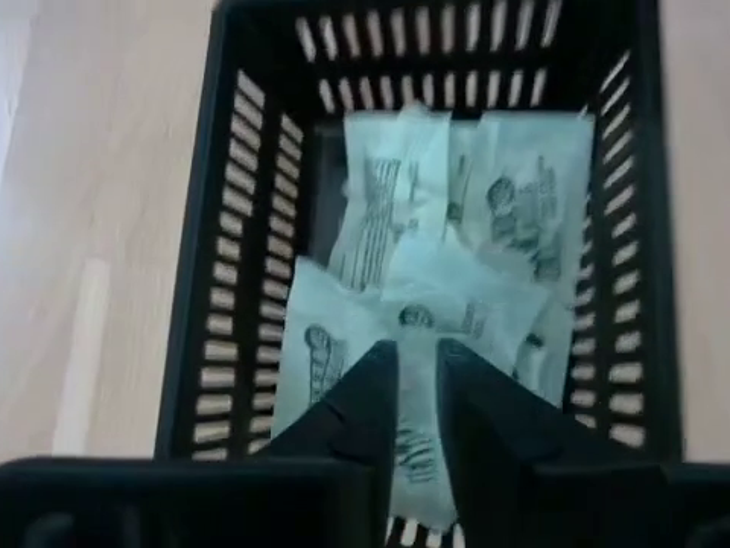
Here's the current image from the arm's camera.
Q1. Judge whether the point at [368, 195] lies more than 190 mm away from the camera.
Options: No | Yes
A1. No

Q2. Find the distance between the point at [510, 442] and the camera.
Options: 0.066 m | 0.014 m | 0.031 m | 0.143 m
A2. 0.066 m

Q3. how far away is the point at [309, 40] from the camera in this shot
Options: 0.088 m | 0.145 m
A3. 0.145 m

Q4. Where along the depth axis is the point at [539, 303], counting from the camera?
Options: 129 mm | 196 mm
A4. 129 mm

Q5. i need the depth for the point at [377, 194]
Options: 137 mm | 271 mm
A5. 137 mm

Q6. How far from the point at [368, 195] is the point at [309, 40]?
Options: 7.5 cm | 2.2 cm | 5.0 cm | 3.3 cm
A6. 5.0 cm

